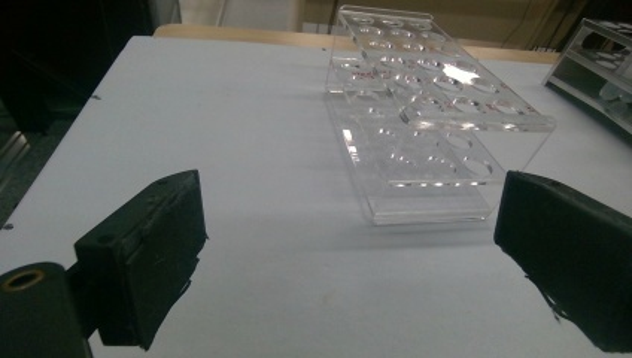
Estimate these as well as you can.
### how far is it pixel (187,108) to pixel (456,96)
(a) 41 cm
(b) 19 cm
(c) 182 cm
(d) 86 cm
(b)

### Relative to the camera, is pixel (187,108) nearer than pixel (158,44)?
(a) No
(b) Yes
(b)

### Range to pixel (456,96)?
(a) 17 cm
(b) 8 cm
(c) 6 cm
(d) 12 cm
(a)

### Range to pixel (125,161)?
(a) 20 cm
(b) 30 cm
(a)

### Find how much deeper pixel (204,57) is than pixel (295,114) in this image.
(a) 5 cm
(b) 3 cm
(a)

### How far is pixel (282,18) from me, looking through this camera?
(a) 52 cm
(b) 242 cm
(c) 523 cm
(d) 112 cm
(b)

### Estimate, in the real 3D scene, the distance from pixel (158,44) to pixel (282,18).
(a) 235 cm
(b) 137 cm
(a)

